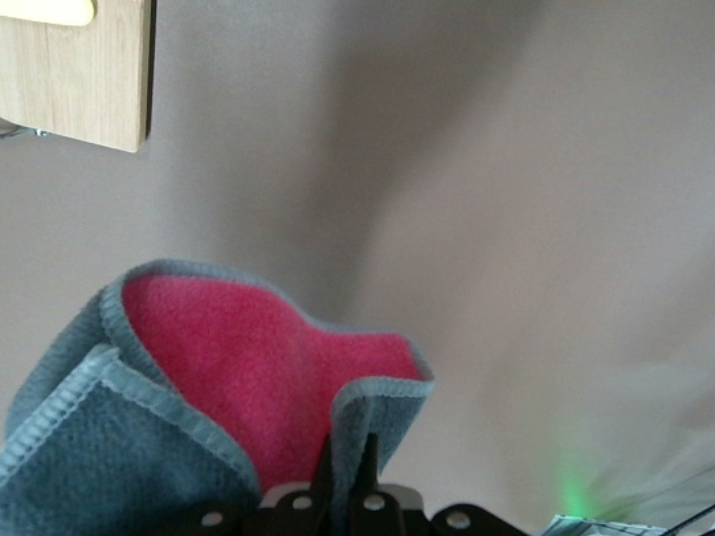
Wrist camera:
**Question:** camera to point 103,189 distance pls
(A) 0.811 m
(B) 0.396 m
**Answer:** B

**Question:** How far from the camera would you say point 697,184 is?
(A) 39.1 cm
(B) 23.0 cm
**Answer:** A

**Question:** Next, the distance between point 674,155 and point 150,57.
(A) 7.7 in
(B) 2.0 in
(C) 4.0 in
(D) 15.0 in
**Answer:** D

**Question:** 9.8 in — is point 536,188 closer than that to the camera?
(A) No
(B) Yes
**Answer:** A

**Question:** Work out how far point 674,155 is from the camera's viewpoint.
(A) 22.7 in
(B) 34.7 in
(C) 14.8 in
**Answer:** C

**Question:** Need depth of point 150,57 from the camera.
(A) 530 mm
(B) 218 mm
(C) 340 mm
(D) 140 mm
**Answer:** C

